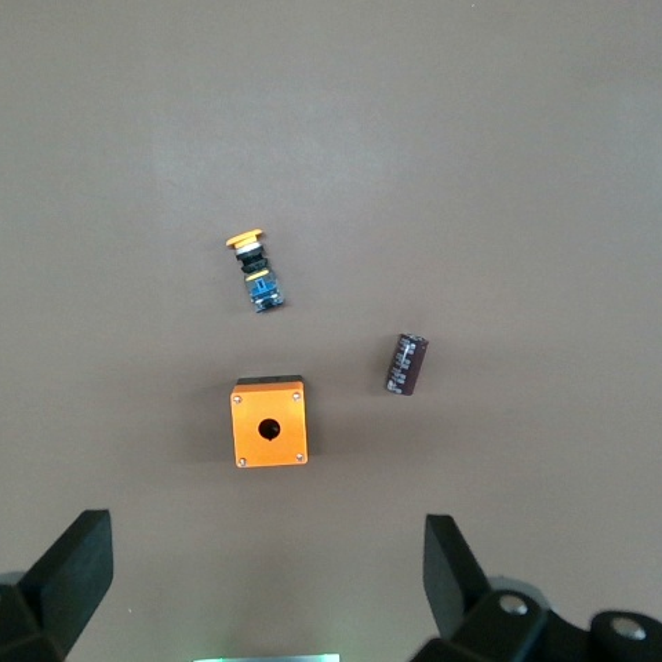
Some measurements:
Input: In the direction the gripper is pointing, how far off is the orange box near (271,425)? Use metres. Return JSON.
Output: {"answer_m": 0.373}
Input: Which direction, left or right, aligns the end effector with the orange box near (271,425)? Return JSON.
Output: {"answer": "left"}
